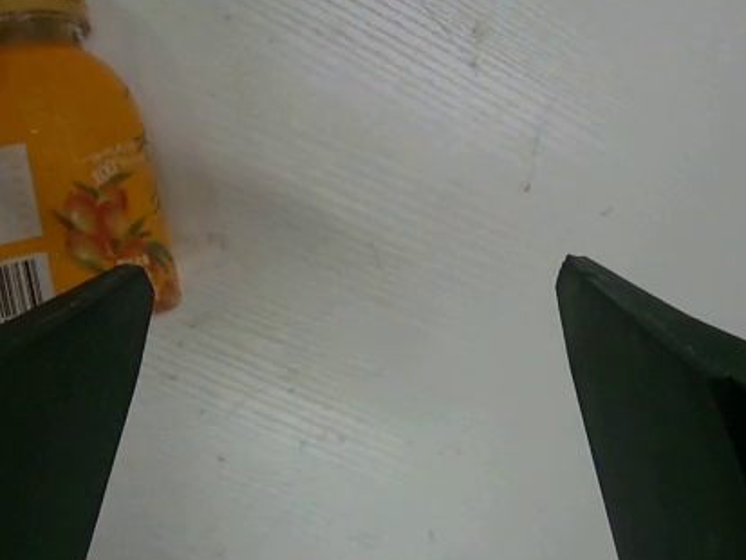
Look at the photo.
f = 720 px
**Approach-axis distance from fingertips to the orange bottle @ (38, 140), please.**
65 millimetres

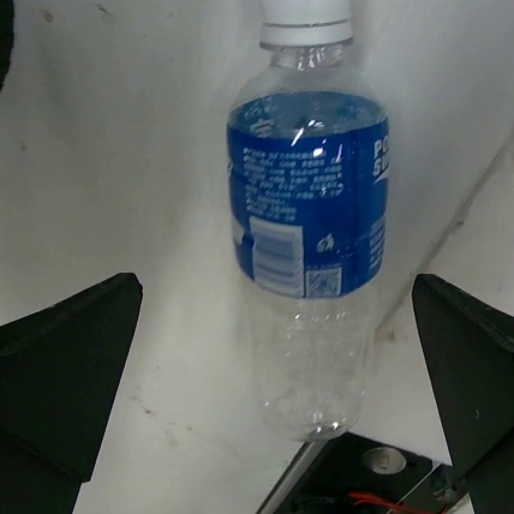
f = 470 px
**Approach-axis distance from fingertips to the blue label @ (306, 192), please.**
33 millimetres

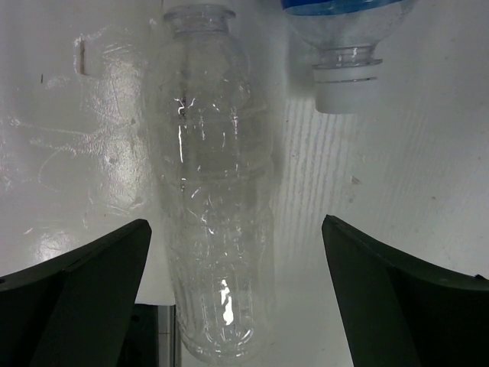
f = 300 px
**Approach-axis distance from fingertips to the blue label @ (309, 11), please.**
68 millimetres

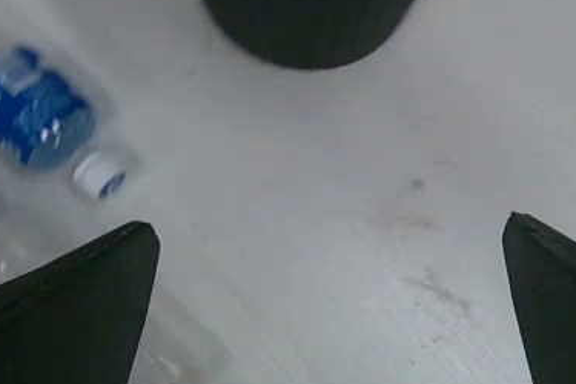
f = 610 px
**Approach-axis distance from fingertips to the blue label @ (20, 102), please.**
198 millimetres

